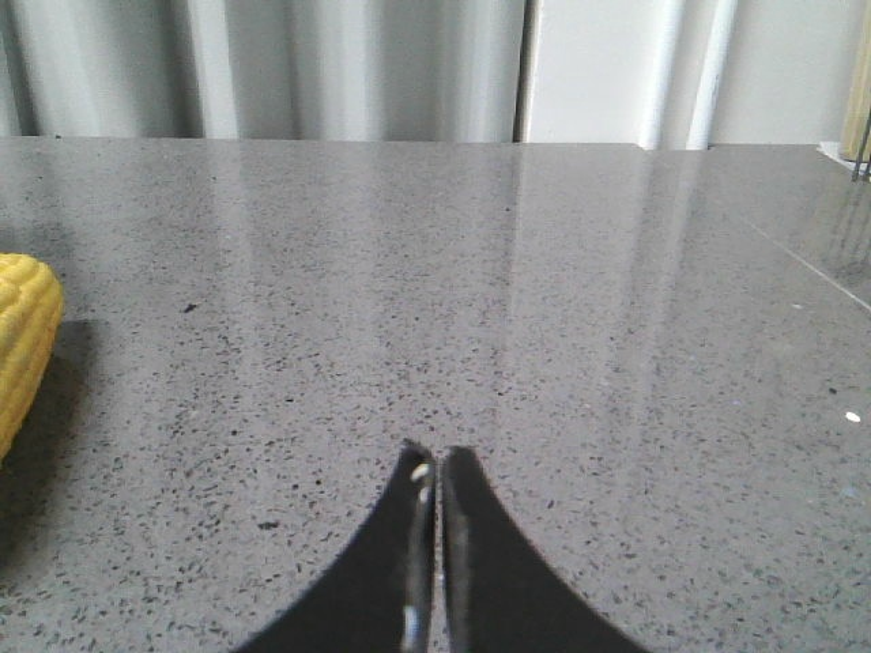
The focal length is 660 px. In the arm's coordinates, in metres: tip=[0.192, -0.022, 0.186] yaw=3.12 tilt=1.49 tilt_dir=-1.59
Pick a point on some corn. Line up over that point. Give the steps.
Corn: pixel (31, 299)
Spot straight below the gripper: below the image
Offset right in the image ≈ -0.149 m
Offset up in the image ≈ 0.136 m
Image right, in the arm's axes = (cos(yaw), sin(yaw)) = (cos(3.12), sin(3.12)) = (-1.000, 0.022)
Image up, in the arm's axes = (-sin(yaw), cos(yaw)) = (-0.022, -1.000)
Move = offset right × image right + offset up × image up = -0.149 × (-1.000, 0.022) + 0.136 × (-0.022, -1.000) = (0.146, -0.139) m
Target = tip + move = (0.192, -0.022) + (0.146, -0.139) = (0.338, -0.161) m
Distance to move = √(0.146² + (-0.139)²) = 0.202 m
Already lined up (within 0.02 m)? 0.202 ≥ 0.02, so no
